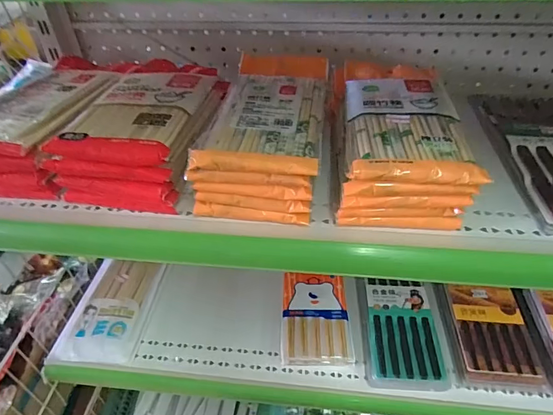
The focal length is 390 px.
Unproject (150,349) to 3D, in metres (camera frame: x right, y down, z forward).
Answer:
(-0.205, 0.230, 0.633)

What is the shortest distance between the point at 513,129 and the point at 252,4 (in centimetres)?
39.8

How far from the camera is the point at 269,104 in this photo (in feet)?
1.40

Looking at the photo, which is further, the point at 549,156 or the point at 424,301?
the point at 424,301

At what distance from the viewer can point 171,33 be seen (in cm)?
61.3

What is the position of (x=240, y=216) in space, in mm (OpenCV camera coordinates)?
(-36, 9, 391)

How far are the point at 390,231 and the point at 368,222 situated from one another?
0.088 feet

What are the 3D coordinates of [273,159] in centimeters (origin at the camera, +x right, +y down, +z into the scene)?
(-0.3, -4.3, 34.6)

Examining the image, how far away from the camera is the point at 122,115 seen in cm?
41.6

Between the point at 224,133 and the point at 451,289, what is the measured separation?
51.1cm

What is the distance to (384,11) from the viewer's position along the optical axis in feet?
1.87

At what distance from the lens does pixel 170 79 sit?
499 millimetres

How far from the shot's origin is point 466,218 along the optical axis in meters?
0.39

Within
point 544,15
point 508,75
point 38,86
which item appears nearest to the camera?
point 38,86

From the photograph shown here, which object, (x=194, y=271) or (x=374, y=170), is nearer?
(x=374, y=170)

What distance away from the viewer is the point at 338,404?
2.254ft

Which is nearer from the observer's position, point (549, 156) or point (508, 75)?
point (549, 156)

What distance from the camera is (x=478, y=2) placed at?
54.5cm

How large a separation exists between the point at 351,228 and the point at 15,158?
338mm

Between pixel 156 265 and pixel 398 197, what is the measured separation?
1.691 ft

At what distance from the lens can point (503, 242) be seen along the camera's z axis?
1.219 feet

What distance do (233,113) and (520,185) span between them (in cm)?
31.4

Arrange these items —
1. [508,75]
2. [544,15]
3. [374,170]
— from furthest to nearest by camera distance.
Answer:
[508,75], [544,15], [374,170]
